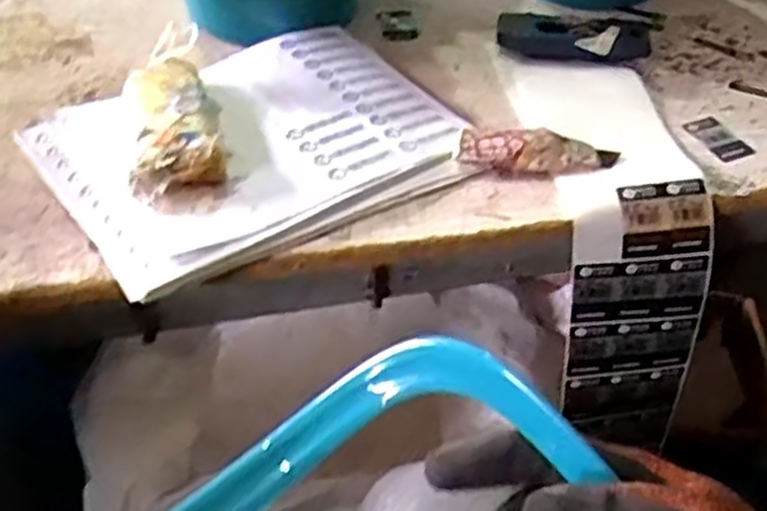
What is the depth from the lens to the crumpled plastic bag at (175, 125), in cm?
55.7
